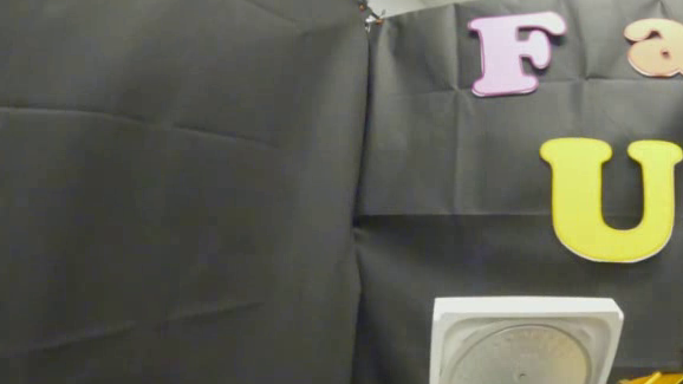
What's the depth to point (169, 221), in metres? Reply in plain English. 0.675 m, roughly.
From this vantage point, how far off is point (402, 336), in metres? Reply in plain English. Roughly 0.974 m.
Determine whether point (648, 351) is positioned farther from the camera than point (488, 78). No
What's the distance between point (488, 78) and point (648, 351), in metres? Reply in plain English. Somewhere around 0.960 m.
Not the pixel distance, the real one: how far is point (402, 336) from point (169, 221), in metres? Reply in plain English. Best guess: 0.709 m.
